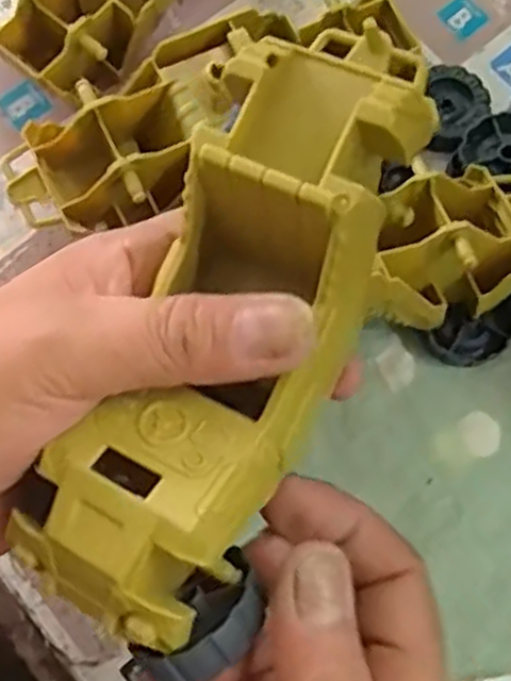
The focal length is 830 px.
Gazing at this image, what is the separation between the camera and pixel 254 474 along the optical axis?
21.5 cm

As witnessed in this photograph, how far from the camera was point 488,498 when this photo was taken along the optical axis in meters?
0.338

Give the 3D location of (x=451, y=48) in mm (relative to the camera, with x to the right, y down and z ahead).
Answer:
(95, -141, 391)

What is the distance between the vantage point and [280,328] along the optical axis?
0.672 ft

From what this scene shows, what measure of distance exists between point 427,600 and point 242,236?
0.116 m

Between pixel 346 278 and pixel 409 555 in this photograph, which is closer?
pixel 346 278

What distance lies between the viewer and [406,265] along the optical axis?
0.310 metres

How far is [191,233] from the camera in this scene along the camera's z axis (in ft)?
0.743

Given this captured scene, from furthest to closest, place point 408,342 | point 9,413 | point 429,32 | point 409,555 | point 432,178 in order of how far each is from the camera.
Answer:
point 429,32, point 408,342, point 432,178, point 409,555, point 9,413

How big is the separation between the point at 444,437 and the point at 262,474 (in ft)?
0.472

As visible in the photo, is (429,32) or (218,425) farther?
(429,32)

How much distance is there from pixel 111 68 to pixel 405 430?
20.2cm

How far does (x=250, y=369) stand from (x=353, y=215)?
4.6 centimetres

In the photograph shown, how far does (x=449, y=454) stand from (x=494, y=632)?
6.8 cm

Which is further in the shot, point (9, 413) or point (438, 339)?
point (438, 339)

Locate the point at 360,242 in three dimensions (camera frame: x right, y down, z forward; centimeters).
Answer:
(2.7, -2.5, 21.1)

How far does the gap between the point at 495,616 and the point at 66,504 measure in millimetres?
193

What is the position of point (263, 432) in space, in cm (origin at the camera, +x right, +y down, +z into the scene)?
(0.2, 2.3, 21.5)

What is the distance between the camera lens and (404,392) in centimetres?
34.6

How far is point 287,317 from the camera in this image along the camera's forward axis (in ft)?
0.674

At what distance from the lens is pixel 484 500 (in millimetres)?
337

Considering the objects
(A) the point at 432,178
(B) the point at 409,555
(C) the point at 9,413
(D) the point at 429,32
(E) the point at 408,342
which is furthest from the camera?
(D) the point at 429,32

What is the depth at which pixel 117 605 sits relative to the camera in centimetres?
20.7
